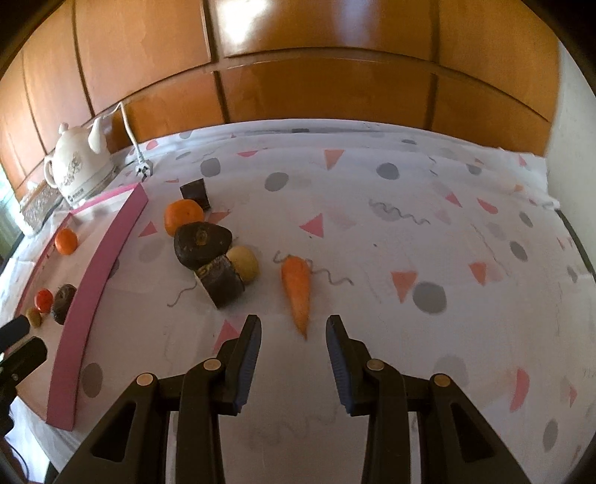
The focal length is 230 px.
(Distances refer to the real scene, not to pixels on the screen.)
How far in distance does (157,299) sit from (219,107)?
378mm

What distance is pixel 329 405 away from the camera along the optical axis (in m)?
0.111

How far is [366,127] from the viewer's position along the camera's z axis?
0.334 meters

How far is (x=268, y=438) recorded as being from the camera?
99mm

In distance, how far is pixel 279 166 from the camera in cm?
26.7

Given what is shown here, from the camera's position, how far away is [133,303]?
6.34 inches

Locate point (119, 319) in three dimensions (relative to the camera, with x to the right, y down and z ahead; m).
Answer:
(-0.149, 0.051, 0.150)

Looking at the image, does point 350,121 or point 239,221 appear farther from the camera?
point 350,121

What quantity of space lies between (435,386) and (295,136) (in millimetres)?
369

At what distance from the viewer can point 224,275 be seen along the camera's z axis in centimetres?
14.4

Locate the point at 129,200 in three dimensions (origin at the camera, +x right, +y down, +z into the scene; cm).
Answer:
(-19.8, -7.2, 21.9)

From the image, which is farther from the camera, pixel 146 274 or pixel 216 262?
pixel 146 274

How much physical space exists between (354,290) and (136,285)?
0.188 meters

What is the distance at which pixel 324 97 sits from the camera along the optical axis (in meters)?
0.327

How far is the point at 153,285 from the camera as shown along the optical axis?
17.4 cm

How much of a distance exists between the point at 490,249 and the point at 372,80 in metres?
0.325

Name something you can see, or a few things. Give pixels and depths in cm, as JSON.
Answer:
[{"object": "dark lumpy fruit", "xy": [202, 239], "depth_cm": 17.6}, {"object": "carrot", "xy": [296, 289], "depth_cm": 15.3}, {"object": "tablecloth", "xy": [409, 223], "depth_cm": 20.4}]

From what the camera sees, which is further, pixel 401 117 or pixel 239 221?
pixel 401 117
